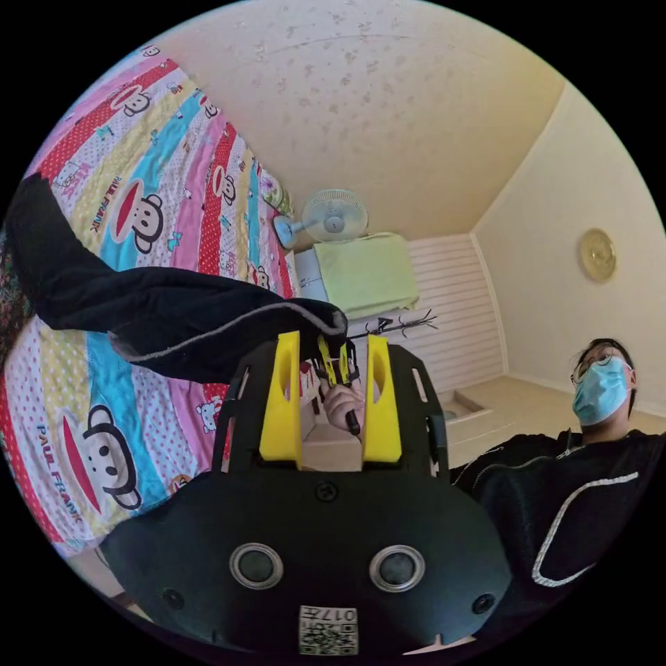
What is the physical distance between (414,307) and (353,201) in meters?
1.93

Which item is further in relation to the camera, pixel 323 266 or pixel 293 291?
pixel 323 266

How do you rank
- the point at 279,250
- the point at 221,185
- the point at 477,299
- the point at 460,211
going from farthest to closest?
the point at 477,299 → the point at 460,211 → the point at 279,250 → the point at 221,185

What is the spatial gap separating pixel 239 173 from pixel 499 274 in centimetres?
347.3

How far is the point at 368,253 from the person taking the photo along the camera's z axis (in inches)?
94.88

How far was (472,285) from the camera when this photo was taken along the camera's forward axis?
2.63 metres

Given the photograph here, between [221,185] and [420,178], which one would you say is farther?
[420,178]

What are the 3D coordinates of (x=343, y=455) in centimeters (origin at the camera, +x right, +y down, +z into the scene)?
(8.0, 109.4, 167.4)

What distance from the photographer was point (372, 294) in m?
2.38

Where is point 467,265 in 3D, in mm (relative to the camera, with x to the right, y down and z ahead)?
(2150, -1214, 2637)

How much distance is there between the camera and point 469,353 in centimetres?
266.1

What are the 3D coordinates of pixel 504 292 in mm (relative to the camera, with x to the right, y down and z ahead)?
(2642, -740, 2322)

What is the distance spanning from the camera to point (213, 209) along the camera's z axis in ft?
2.05

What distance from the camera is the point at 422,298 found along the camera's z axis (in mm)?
2717

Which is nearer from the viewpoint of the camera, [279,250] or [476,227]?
[279,250]

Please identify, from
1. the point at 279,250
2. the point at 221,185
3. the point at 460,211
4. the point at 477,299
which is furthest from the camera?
the point at 477,299

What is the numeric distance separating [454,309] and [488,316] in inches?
26.18

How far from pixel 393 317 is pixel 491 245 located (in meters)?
2.05

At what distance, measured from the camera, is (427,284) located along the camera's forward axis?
8.888ft

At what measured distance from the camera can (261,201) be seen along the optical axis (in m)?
1.08

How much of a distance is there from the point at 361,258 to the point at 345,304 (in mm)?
655

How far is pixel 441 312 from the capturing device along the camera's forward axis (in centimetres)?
269.1

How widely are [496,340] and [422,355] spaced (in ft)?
4.67
